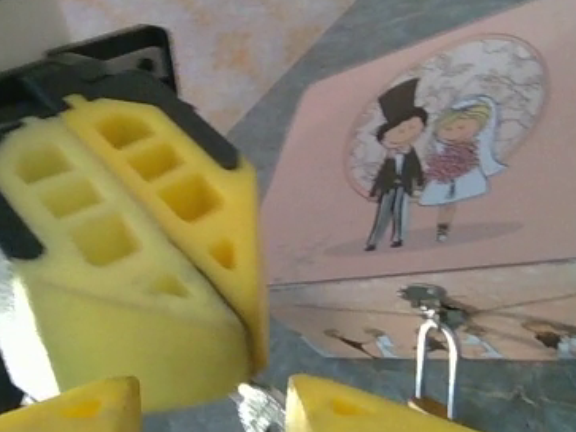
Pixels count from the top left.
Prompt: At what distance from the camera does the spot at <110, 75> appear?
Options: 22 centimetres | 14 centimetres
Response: 14 centimetres

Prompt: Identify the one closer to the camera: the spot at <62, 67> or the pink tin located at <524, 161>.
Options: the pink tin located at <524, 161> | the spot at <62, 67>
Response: the spot at <62, 67>

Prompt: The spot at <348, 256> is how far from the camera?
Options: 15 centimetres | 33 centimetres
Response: 33 centimetres

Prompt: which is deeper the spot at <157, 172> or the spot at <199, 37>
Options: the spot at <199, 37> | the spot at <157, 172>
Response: the spot at <199, 37>

